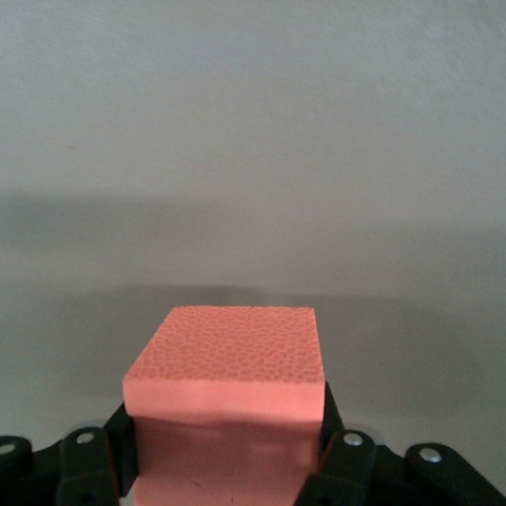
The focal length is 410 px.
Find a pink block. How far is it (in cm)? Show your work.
Position in the image: (225, 387)
Endpoints: (125, 406), (323, 406)
Size in pixels = 323 - 125 = 198 px
True size ≈ 5.8 cm
Distance = focal length * true size / size in pixels = 410 * 5.8 / 198 = 12.0 cm
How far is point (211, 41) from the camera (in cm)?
20.0
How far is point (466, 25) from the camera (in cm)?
19.5
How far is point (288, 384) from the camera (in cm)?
11.5
